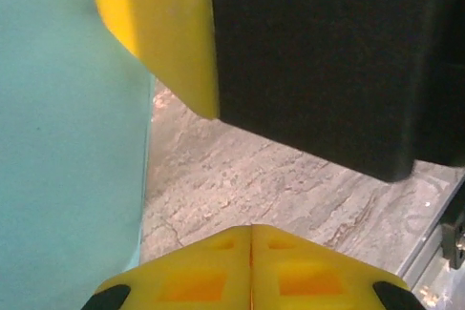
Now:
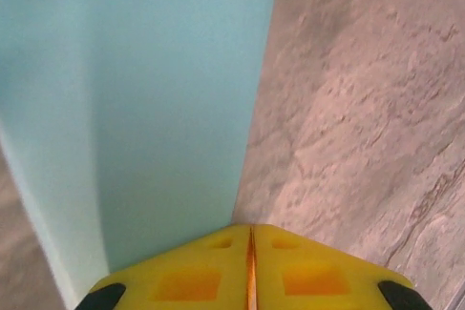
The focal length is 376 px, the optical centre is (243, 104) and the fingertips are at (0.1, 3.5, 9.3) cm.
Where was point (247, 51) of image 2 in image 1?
[126, 174]
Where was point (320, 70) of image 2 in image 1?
[201, 171]
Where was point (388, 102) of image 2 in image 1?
[275, 180]
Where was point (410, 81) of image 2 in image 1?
[298, 158]
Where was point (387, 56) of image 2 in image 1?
[271, 145]
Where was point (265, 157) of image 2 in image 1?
[150, 249]
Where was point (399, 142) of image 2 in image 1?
[291, 209]
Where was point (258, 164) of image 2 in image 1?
[144, 256]
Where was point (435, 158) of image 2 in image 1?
[333, 213]
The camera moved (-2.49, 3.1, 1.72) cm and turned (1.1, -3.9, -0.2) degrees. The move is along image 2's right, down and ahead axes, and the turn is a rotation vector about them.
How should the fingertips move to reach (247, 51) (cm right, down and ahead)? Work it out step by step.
In image 1: (126, 174)
Lens distortion: small
Corrected for the turn = (126, 174) rotated by (-1.1, 3.9, 0.2) degrees = (153, 180)
Parallax in y = 180 − 51 = 129 px
Pixels from centre = 180 − 104 = 76 px
Depth = (focal length × move down − pixels from centre × move ahead) / parallax = (376 × 3.1 − 76 × 1.72) / 129 = (1165.6 − 130.72) / 129 = 1034.88 / 129 = 8.0 cm
Right of the camera = (x − centre x) × depth / focal length = (247 − 243) × 8.0 / 376 = 0.1 cm
Down from the camera = (y − centre y) × depth / focal length = (51 − 104) × 8.0 / 376 = -1.1 cm
From the fingertips = (right, down, depth) − fingertips = (0.1, -1.1, 8.0) − (0.1, 3.5, 9.3) = (0.0, -4.6, -1.3) cm
Between the fingers? no
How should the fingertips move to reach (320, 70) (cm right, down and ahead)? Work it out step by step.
In image 1: (201, 171)
Lens distortion: small
Corrected for the turn = (201, 171) rotated by (-1.1, 3.9, 0.2) degrees = (226, 178)
Parallax in y = 178 − 70 = 108 px
Pixels from centre = 178 − 104 = 74 px
Depth = (focal length × move down − pixels from centre × move ahead) / parallax = (376 × 3.1 − 74 × 1.72) / 108 = (1165.6 − 127.28) / 108 = 1038.32 / 108 = 9.6 cm
Right of the camera = (x − centre x) × depth / focal length = (320 − 243) × 9.6 / 376 = 2.0 cm
Down from the camera = (y − centre y) × depth / focal length = (70 − 104) × 9.6 / 376 = -0.9 cm
From the fingertips = (right, down, depth) − fingertips = (2.0, -0.9, 9.6) − (0.1, 3.5, 9.3) = (1.9, -4.4, 0.3) cm
Between the fingers? no
